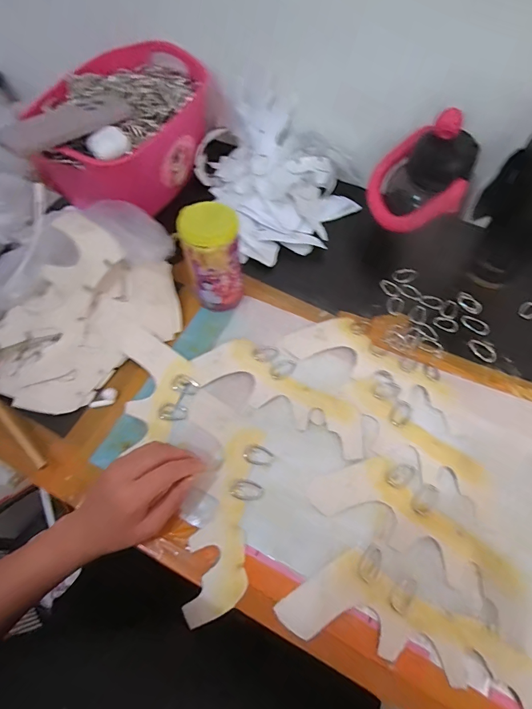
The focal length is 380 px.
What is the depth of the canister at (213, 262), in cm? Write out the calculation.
Opposite edges: (205, 201), (213, 310)
Real size ≈ 13.4 cm
Apparent size = sqrt((213 - 205)^2 + (310 - 201)^2) = 109 px
Distance from the camera = focal length * real size / apparent size = 380 * 13.4 / 109 = 46.7 cm
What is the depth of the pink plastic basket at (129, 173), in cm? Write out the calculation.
Opposite edges: (19, 118), (206, 118)
Real size ≈ 28.5 cm
Apparent size = 206 - 19 = 187 px
Distance from the camera = focal length * real size / apparent size = 380 * 28.5 / 187 = 57.9 cm
